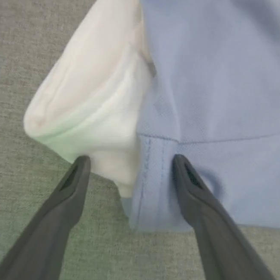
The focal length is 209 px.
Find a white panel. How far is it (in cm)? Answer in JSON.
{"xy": [90, 99], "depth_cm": 9.4}
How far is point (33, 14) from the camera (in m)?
0.12
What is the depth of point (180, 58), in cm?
11.5
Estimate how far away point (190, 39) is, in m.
0.12
